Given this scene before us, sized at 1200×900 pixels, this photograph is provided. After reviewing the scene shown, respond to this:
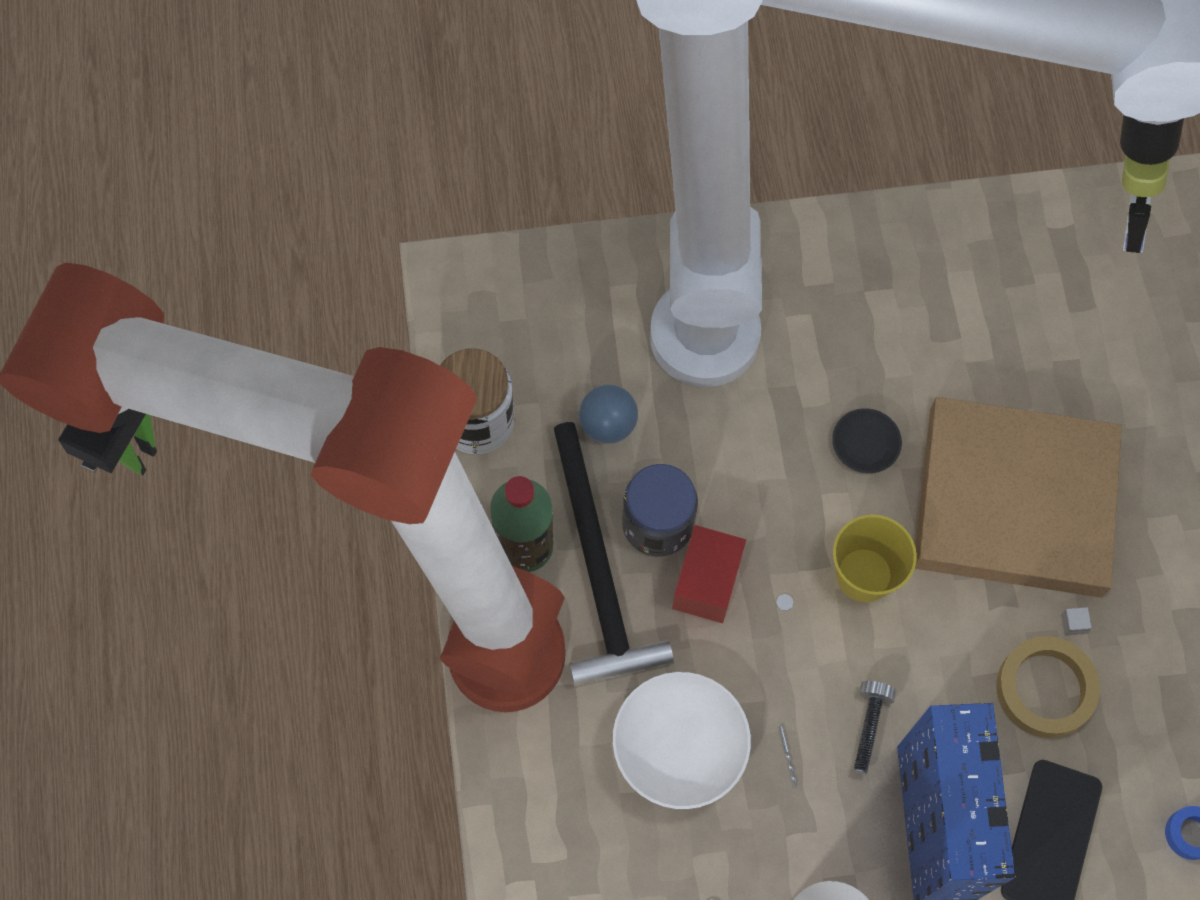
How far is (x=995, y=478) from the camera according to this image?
2.012 m

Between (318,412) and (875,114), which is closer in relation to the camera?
(318,412)

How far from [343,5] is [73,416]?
1923mm

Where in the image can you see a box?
[955,804]

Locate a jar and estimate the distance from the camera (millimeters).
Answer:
(490,403), 1954 millimeters

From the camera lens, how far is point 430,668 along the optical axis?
2.828 m

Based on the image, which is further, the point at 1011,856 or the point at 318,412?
the point at 1011,856

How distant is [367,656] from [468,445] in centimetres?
89.7

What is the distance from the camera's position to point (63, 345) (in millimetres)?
1446

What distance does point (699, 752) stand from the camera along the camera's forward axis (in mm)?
1936

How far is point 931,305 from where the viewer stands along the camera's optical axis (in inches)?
83.84

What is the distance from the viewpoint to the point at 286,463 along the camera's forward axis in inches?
115.98

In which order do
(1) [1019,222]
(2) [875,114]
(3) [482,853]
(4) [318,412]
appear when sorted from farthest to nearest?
(2) [875,114] → (1) [1019,222] → (3) [482,853] → (4) [318,412]

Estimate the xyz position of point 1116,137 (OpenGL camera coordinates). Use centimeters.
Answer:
(90.5, 54.7, -317.6)

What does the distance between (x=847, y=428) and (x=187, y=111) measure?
63.02 inches

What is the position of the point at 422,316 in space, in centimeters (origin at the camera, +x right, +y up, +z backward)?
(-20.7, 15.6, -211.8)

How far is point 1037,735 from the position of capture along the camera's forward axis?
1.947 meters

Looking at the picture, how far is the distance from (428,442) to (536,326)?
744 millimetres

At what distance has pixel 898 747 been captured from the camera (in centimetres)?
193.5
